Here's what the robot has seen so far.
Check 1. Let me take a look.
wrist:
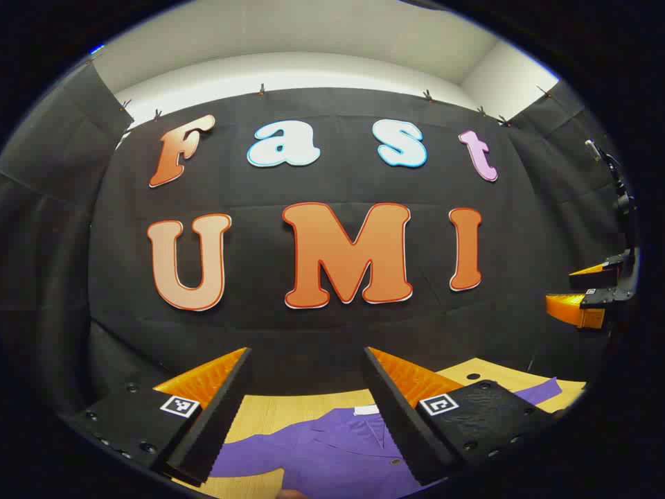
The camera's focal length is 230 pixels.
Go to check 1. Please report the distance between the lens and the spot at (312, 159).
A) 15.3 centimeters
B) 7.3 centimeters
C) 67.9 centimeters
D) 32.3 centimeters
C) 67.9 centimeters

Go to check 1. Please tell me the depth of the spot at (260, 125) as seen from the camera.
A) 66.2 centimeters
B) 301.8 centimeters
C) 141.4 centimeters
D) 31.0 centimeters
A) 66.2 centimeters

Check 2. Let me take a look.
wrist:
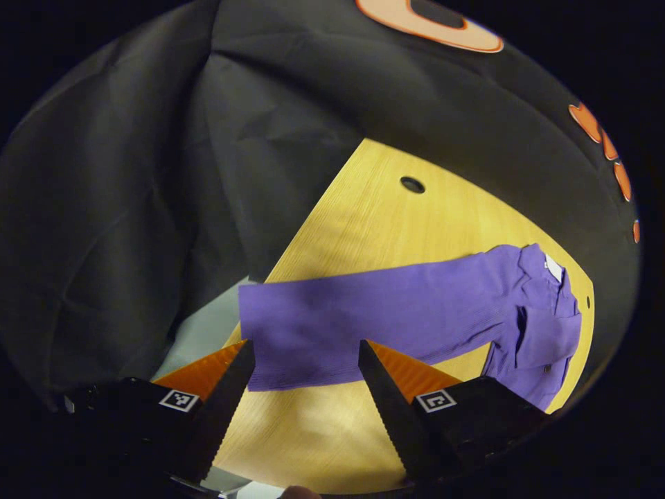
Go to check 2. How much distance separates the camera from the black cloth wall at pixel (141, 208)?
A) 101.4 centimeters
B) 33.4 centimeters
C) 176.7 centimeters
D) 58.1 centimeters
B) 33.4 centimeters

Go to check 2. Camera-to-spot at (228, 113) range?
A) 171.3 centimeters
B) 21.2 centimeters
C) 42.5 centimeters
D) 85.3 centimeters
C) 42.5 centimeters

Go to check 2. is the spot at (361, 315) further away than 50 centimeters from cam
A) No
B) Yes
A) No

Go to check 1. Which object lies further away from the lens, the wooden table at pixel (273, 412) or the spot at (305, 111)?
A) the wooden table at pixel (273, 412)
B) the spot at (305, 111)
B) the spot at (305, 111)

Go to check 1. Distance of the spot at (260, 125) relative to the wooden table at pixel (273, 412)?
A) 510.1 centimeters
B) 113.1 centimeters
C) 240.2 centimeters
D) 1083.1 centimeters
B) 113.1 centimeters

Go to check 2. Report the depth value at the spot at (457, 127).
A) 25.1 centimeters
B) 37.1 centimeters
B) 37.1 centimeters

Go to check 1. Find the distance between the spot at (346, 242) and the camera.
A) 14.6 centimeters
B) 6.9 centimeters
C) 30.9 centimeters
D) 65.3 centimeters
D) 65.3 centimeters

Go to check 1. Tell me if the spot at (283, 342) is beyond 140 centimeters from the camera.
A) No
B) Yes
A) No

